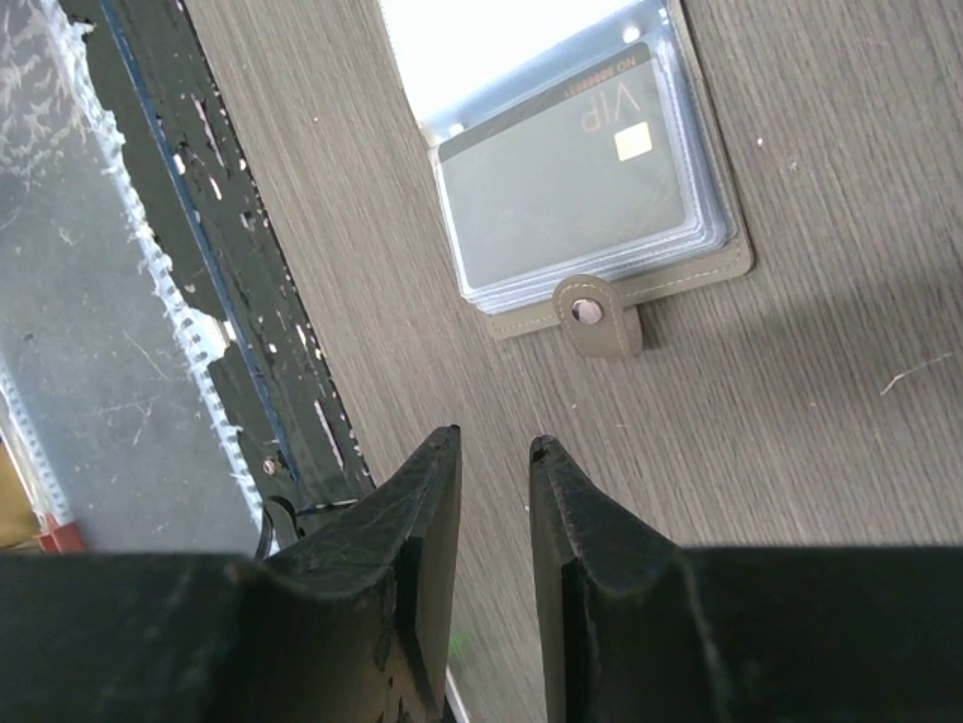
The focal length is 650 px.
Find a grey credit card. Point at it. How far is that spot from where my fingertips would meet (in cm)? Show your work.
Where the fingertips would meet: pixel (492, 449), depth ~ 14.9 cm
Grey credit card: pixel (563, 181), depth ~ 20.7 cm
Ahead = object depth - fingertip depth = 20.7 - 14.9 = 5.8 cm
Right of the fingertips ~ 2.1 cm
Down from the fingertips ~ -7.8 cm
Total distance = sqrt(ahead**2 + right**2 + down**2) = sqrt(5.8**2 + 2.1**2 + (-7.8)**2) = 9.9 cm
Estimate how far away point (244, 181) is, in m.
0.325
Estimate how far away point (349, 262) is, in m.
0.297
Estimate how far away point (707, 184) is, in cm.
18.7
